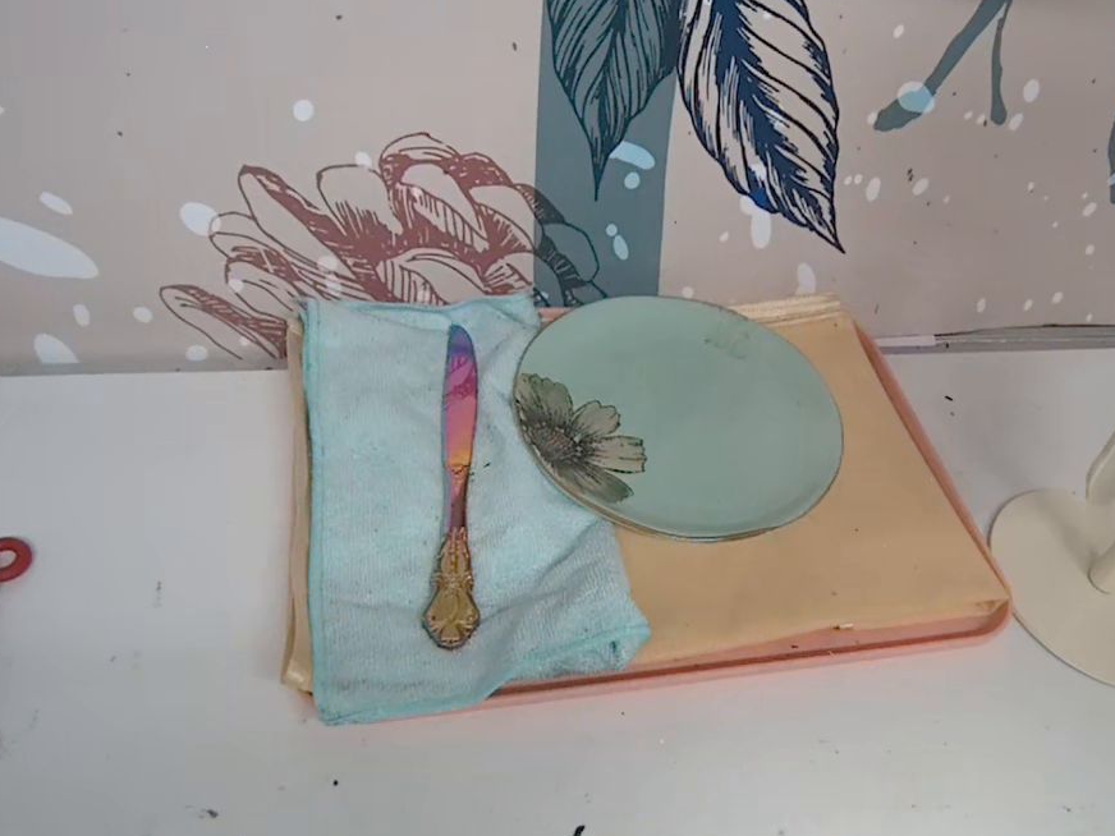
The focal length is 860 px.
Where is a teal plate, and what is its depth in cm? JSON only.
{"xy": [671, 410], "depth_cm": 53.0}
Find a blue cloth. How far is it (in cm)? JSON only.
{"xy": [561, 624], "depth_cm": 38.9}
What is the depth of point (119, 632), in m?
0.392
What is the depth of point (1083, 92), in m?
0.601
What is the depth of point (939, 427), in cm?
58.9
